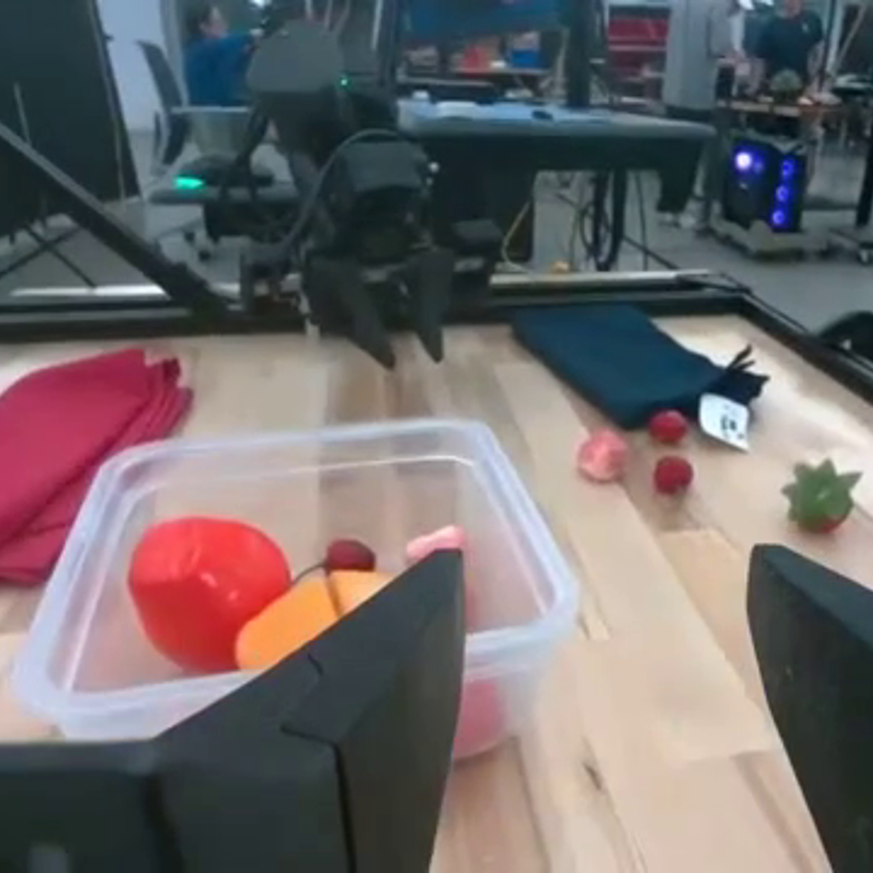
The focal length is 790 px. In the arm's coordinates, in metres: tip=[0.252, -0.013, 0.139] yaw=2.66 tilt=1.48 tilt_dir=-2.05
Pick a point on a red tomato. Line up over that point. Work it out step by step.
Red tomato: at (204, 583)
Where the gripper would land: below the picture
Gap right in the picture ≈ -0.127 m
Gap up in the picture ≈ 0.150 m
Picture right, in the arm's axes = (cos(yaw), sin(yaw)) = (cos(2.66), sin(2.66)) = (-0.886, 0.463)
Picture up, in the arm's axes = (-sin(yaw), cos(yaw)) = (-0.463, -0.886)
Move = gap right · picture right + gap up · picture up = -0.127 · (-0.886, 0.463) + 0.150 · (-0.463, -0.886) = (0.043, -0.192) m
Target = tip + move = (0.252, -0.013) + (0.043, -0.192) = (0.295, -0.205) m
Distance to move = √(0.043² + (-0.192)²) = 0.197 m
Lined up already (within 0.02 m)? 0.197 ≥ 0.02, so no
